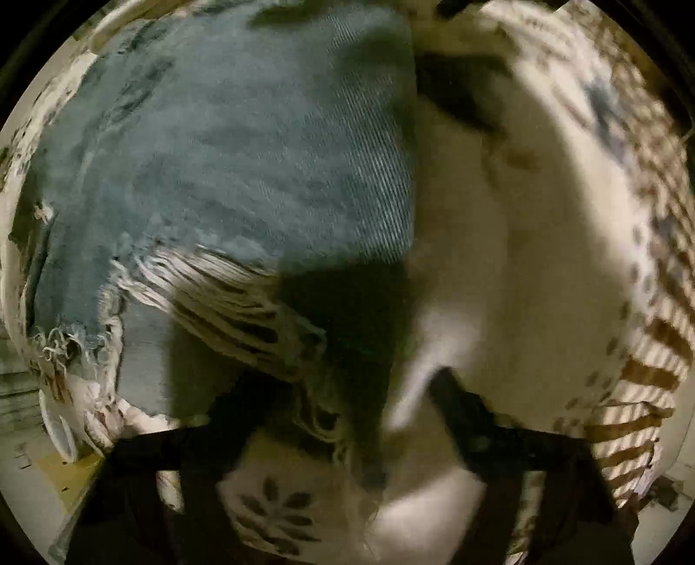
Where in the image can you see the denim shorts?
(243, 152)

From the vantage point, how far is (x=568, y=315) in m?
0.150

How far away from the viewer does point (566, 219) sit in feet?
0.497

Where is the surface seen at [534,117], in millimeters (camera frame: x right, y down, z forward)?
(168, -159, 153)

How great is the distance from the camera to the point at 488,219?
0.155 m

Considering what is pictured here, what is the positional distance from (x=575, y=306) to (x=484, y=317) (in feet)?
0.294

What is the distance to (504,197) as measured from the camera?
15.6cm

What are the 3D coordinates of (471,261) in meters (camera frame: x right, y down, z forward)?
(0.078, -0.021, 0.154)

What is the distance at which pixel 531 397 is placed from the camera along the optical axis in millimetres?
149

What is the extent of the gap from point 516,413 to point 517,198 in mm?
155

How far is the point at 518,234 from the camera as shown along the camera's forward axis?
15.4cm

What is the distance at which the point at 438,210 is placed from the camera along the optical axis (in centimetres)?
15.2

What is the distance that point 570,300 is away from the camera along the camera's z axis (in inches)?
5.93

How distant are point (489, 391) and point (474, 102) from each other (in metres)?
0.223

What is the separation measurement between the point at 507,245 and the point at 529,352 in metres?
0.075
